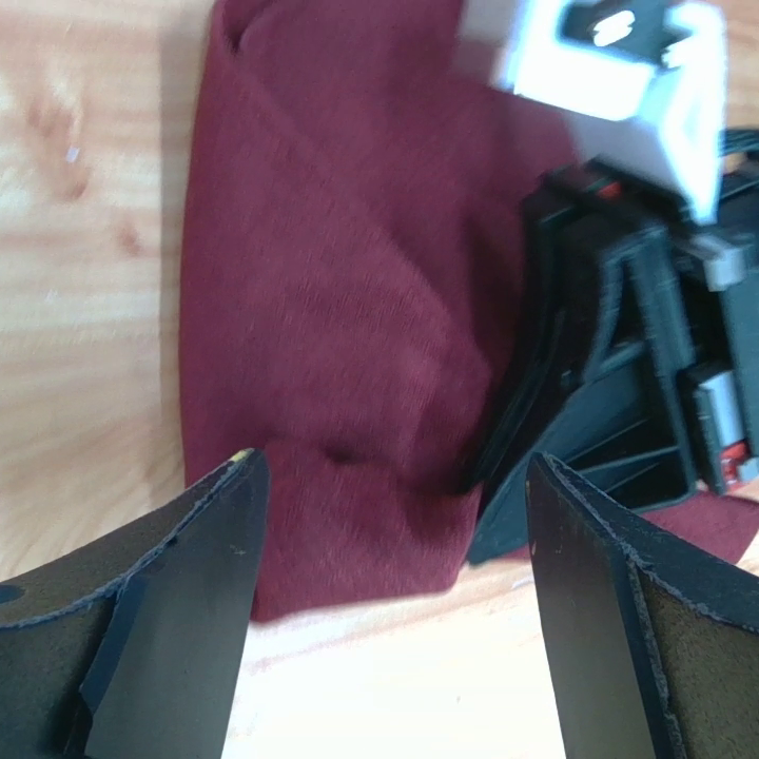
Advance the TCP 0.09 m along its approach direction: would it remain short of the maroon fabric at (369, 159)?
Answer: Yes
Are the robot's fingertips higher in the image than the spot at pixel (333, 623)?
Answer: Yes
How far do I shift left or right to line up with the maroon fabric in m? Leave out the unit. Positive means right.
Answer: -0.011
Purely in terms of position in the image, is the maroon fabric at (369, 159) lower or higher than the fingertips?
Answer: Higher
